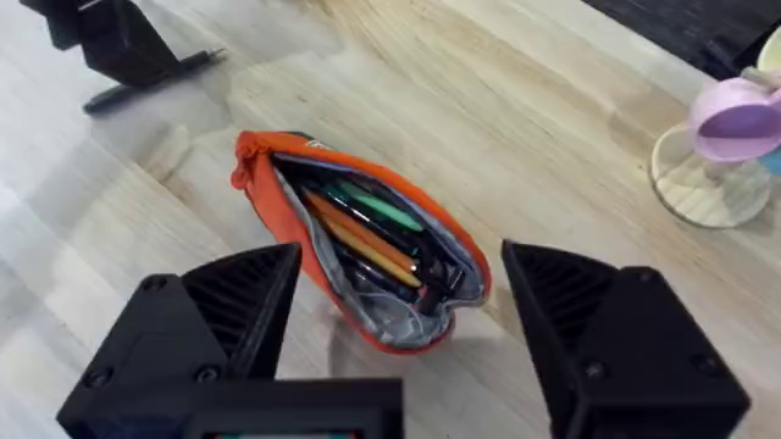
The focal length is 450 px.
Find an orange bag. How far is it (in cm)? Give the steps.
Location: (403, 329)
Edge pixels: (272, 131), (453, 326)
Size in the image = sqrt((453 - 272)**2 + (326 - 131)**2) = 266 px
True size ~ 20.2 cm
Distance = focal length * true size / size in the image = 450 * 20.2 / 266 = 34.2 cm
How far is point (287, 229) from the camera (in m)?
0.318
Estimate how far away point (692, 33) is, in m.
1.483
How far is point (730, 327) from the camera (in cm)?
36.1
